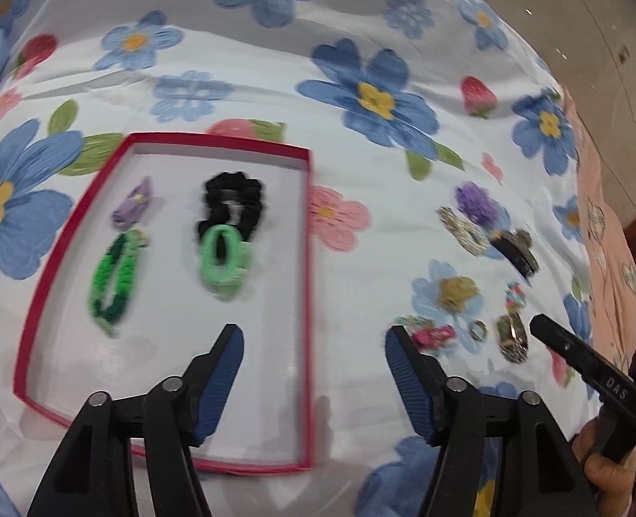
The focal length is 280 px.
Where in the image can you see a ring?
(478, 330)

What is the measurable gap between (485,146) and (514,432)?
663mm

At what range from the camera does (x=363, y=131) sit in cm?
37.6

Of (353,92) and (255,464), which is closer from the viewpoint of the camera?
(255,464)

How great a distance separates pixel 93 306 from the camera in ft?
0.498

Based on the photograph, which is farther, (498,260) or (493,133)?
(493,133)

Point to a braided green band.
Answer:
(115, 281)

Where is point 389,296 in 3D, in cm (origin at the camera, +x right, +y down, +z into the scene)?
(6.6, 3.5, 24.7)

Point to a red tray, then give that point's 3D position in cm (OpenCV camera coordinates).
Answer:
(307, 279), at (-0.7, 1.5, 20.0)

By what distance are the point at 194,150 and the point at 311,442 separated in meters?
0.294

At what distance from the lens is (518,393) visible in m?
0.206

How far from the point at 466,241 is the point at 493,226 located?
0.334 ft

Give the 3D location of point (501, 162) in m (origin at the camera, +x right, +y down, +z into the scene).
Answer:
(0.445, -0.232, 0.533)

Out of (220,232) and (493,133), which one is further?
(493,133)

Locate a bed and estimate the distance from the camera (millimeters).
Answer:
[283, 77], 364 millimeters

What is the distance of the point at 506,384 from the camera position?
0.206m

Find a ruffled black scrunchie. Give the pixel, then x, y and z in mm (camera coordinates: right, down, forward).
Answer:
(233, 205), at (-75, -47, 234)

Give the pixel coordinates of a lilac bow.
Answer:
(133, 205)

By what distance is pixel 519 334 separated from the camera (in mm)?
284

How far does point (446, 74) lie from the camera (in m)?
0.454

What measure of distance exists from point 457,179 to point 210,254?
1.325 ft

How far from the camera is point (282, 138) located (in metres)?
0.304

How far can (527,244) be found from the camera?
0.350m
